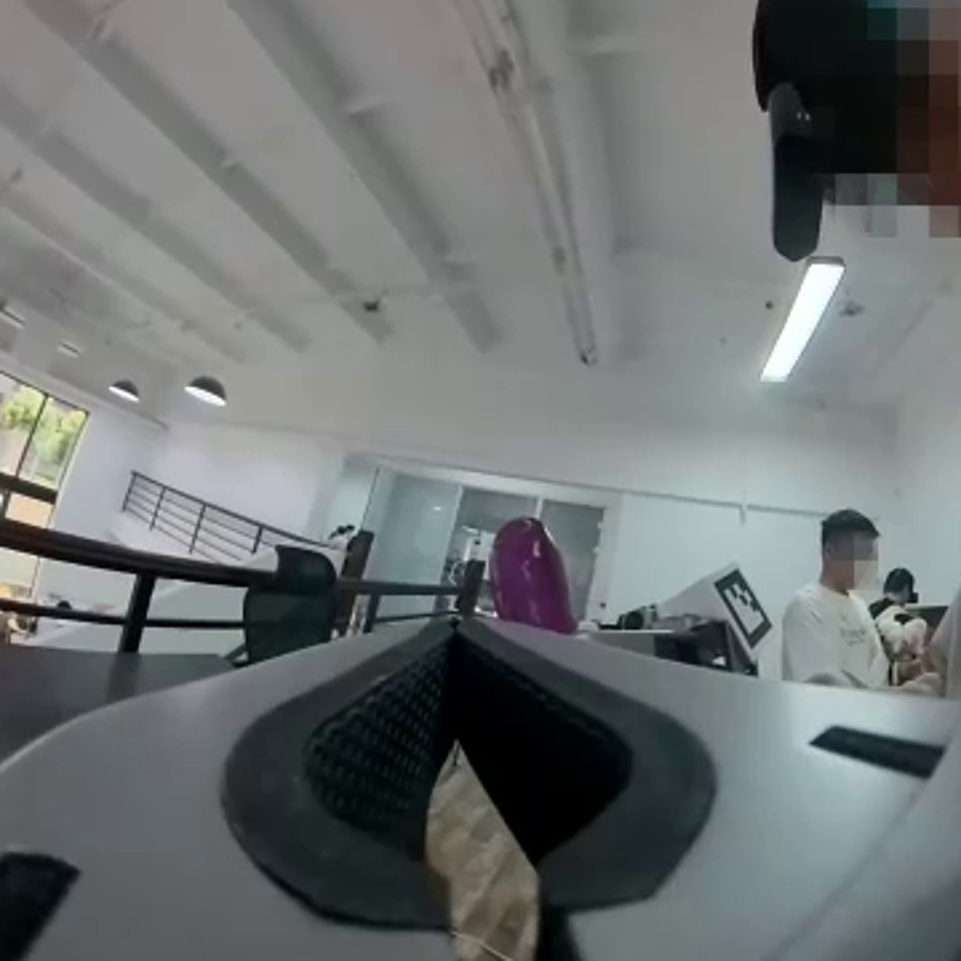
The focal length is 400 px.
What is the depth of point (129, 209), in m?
3.36
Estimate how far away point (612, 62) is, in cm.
158.5
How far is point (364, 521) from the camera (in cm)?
628.7
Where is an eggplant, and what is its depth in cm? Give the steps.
Pixel: (535, 572)
Opposite edges: (493, 585), (564, 572)
Apparent size = √((564 - 493)² + (585 - 572)²) = 72 px
True size ≈ 4.2 cm
Distance = focal length × true size / apparent size = 400 × 4.2 / 72 = 23.3 cm
